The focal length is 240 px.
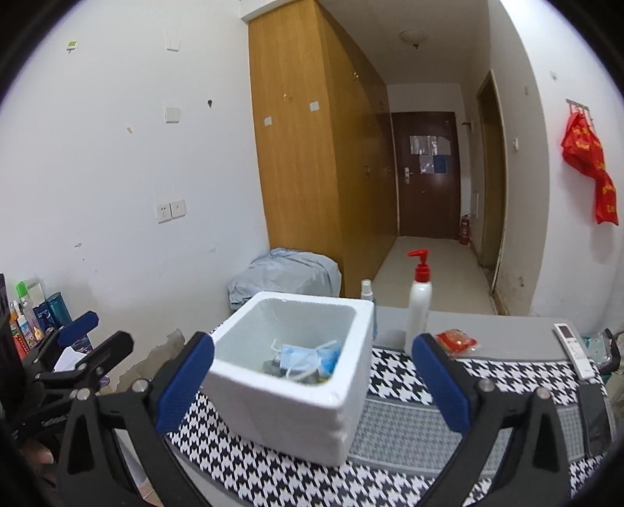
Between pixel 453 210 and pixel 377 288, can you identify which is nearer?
pixel 377 288

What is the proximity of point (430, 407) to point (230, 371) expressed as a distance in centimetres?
29.6

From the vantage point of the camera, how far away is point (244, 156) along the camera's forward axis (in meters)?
1.452

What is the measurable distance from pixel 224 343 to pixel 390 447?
0.261m

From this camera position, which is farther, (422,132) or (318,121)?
(422,132)

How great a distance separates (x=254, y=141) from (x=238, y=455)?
1.728 metres

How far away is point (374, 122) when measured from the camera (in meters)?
2.203

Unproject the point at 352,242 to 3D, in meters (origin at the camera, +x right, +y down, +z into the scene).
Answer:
(0.289, -0.164, 1.709)

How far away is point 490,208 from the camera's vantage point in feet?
6.678

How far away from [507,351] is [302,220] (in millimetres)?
1419

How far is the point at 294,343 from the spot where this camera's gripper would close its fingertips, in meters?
0.253

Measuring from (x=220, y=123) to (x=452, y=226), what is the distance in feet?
11.387

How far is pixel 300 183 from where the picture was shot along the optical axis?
149.7 centimetres

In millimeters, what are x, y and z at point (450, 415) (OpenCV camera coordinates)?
(52, 57, 66)

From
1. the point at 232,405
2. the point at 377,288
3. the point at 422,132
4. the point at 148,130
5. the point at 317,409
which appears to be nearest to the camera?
the point at 317,409

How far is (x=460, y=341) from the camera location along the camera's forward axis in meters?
0.377

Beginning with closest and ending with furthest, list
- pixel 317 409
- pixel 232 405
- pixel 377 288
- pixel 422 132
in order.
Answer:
pixel 317 409
pixel 232 405
pixel 377 288
pixel 422 132

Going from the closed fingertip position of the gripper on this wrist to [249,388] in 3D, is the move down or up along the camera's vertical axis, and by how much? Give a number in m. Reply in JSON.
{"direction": "down", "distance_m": 0.076}

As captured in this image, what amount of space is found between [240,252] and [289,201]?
0.477 metres

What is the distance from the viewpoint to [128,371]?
2.708 feet

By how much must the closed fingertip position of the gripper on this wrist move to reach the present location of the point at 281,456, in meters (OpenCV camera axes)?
(-0.043, 0.223, 0.116)

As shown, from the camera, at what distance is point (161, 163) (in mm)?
941

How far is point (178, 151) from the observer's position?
1.011 metres

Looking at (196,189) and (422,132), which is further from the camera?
(422,132)

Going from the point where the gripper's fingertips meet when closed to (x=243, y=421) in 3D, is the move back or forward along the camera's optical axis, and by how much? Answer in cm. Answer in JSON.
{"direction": "forward", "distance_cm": 10.7}

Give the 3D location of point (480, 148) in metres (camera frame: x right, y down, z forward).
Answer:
(1.980, -1.377, 2.052)

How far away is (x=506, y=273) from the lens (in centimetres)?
145.2
